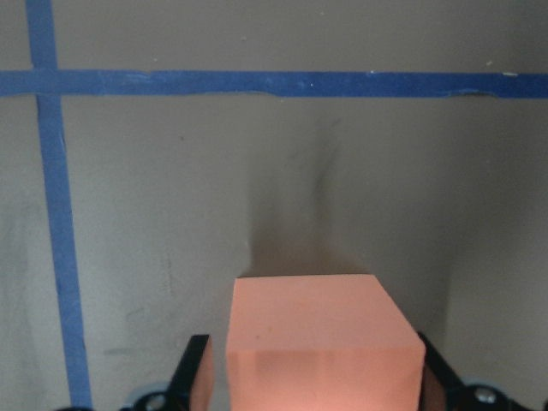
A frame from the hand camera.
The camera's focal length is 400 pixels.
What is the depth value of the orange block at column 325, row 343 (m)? 0.12 metres
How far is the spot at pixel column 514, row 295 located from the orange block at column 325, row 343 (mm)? 111 millimetres
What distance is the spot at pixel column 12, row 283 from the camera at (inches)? 7 inches
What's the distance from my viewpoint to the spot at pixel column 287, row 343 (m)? 0.12 metres
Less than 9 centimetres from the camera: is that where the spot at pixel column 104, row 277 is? no
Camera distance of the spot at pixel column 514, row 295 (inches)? 7 inches
